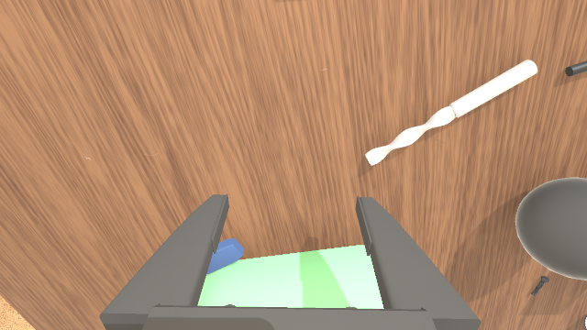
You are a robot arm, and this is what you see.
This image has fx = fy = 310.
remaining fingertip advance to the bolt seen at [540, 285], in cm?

The bolt seen at [540, 285] is 3.5 centimetres ahead.

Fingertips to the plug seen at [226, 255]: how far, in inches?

Roughly 3.2 inches.

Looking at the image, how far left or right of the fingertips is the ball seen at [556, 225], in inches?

Probably 5.4 inches right.

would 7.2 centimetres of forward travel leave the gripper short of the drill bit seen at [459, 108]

no

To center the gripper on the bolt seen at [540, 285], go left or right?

Hmm, right.

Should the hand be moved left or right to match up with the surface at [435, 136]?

That's right.

